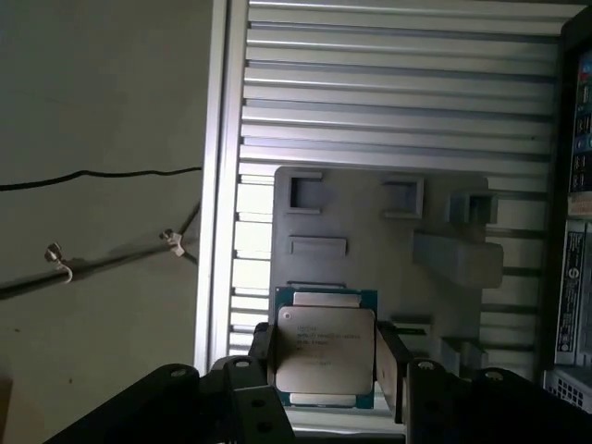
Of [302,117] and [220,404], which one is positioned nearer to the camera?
[220,404]

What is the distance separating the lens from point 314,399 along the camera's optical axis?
0.16 meters

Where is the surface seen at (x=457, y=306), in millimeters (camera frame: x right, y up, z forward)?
(165, -83, 374)

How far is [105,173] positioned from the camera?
120.7cm

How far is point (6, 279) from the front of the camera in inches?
48.28

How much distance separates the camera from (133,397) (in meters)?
0.09

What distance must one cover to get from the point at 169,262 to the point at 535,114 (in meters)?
1.09

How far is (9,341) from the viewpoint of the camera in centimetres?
124.5

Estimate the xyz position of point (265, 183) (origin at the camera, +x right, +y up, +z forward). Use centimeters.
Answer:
(-3.2, 4.5, 38.2)

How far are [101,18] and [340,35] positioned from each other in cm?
118.8

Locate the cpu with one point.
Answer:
(326, 345)

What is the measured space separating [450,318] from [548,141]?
206 millimetres

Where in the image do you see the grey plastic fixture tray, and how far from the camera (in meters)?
(370, 223), 0.373 meters

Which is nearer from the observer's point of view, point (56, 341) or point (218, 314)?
point (218, 314)

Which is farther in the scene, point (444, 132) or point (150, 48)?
point (150, 48)

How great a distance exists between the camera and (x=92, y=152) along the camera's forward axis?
3.948 ft

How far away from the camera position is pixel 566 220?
1.159ft

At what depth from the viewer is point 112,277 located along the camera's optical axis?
1212mm

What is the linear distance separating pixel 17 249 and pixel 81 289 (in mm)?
259
